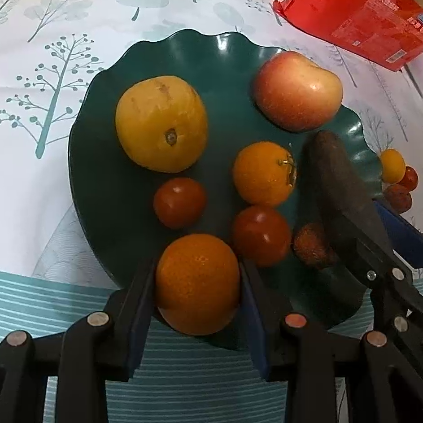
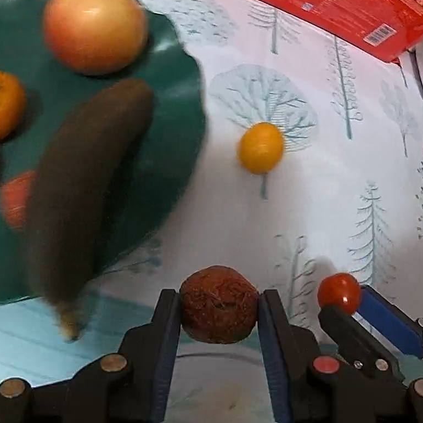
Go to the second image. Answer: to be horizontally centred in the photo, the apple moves right.
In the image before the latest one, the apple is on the right.
